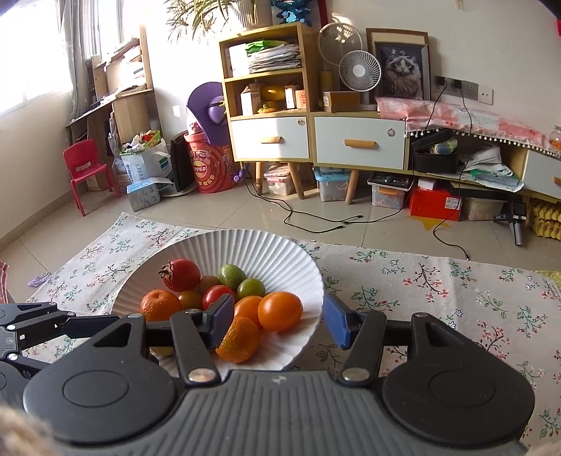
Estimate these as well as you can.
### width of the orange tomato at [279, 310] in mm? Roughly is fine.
35 millimeters

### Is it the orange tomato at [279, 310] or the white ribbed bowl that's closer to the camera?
the orange tomato

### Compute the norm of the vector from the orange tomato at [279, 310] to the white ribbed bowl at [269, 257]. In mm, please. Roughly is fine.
95 millimeters

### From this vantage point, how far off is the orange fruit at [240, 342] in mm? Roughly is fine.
174 millimeters

